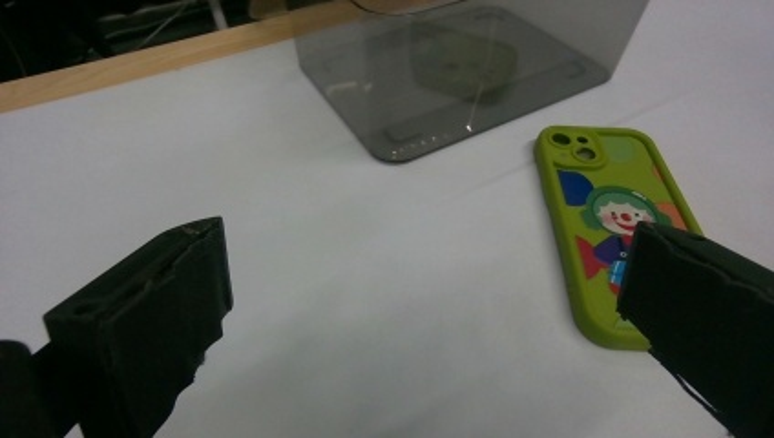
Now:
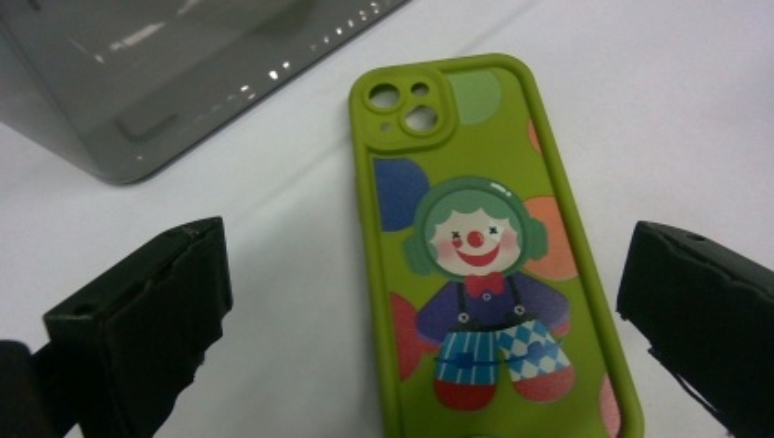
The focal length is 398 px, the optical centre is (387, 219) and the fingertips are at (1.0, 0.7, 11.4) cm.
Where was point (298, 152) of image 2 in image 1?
[500, 164]
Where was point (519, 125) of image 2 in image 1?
[646, 166]
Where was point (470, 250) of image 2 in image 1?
[623, 222]
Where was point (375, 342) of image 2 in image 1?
[565, 258]
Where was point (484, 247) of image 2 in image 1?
[632, 222]
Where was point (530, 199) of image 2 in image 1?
[658, 203]
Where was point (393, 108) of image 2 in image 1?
[567, 146]
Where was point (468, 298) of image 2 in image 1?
[624, 245]
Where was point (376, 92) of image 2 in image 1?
[555, 137]
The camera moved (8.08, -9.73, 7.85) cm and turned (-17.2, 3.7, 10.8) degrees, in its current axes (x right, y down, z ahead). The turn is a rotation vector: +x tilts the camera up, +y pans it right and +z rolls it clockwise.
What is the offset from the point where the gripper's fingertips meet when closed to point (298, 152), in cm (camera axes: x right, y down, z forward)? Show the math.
In image 1: (500, 164)
Lens distortion: small
Without the rotation = (500, 164) rotated by (17.2, -3.7, -10.8) degrees = (457, 15)
Shift in x = 457 - 298 = 159 px
Pixels from centre = 457 - 387 = 70 px
Depth = (focal length × move right - pixels from centre × move ahead) / shift = (398 × 8.08 - 70 × 7.85) / 159 = (3215.84 - 549.5) / 159 = 2666.34 / 159 = 16.8 cm
Right of the camera = (x - centre x) × depth / focal length = (298 - 387) × 16.8 / 398 = -3.8 cm
Down from the camera = (y - centre y) × depth / focal length = (152 - 219) × 16.8 / 398 = -2.8 cm
Offset = (right, down, depth) - fingertips = (-3.8, -2.8, 16.8) - (1.0, 0.7, 11.4) = (-4.8, -3.5, 5.4) cm
Between the fingers? no
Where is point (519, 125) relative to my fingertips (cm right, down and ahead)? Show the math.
In image 1: (646, 166)
Lens distortion: small
Without the rotation = (646, 166) rotated by (17.2, -3.7, -10.8) degrees = (610, -10)
Shift in y = -10 - 125 = -135 px
Pixels from centre = -10 - 219 = -229 px
Depth = (focal length × move down - pixels from centre × move ahead) / shift = (398 × (-9.73) - (-229) × 7.85) / (-135) = (-3872.54 - (-1797.65)) / (-135) = -2074.89 / (-135) = 15.4 cm
Right of the camera = (x - centre x) × depth / focal length = (519 - 387) × 15.4 / 398 = 5.1 cm
Down from the camera = (y - centre y) × depth / focal length = (125 - 219) × 15.4 / 398 = -3.6 cm
Offset = (right, down, depth) - fingertips = (5.1, -3.6, 15.4) - (1.0, 0.7, 11.4) = (4.1, -4.3, 4.0) cm
Between the fingers? no
